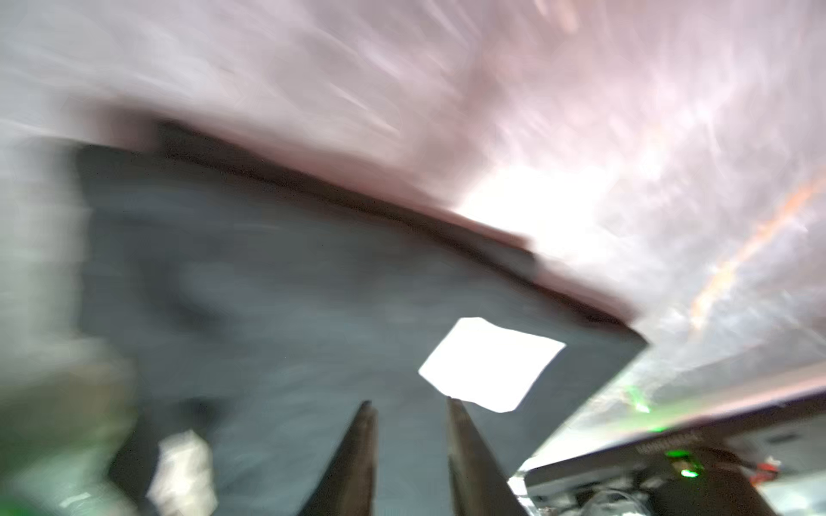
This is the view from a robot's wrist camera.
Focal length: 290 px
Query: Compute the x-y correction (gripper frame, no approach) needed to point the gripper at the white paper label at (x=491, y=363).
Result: 0.044 meters to the right, then 0.031 meters down
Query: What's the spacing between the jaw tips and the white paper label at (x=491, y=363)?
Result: roughly 0.075 meters
